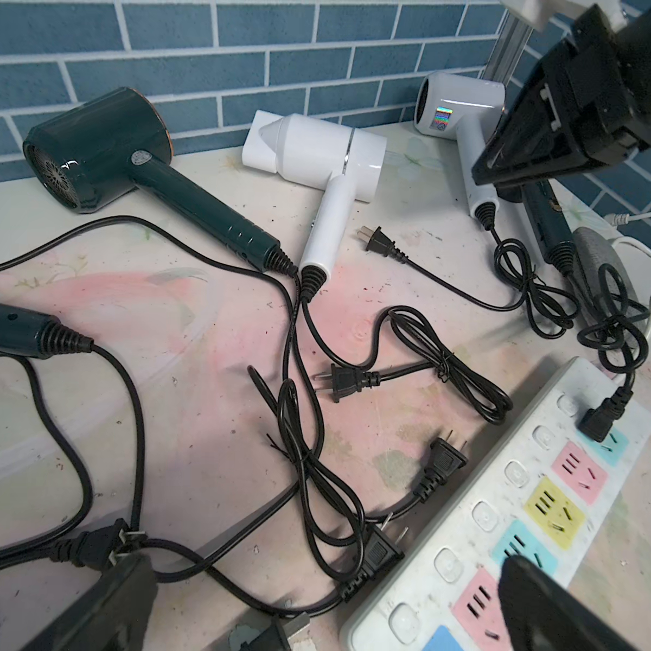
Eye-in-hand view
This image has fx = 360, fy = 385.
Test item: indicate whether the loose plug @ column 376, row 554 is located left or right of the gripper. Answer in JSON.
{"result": "right"}
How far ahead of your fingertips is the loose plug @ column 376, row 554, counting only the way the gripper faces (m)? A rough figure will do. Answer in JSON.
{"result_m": 0.09}
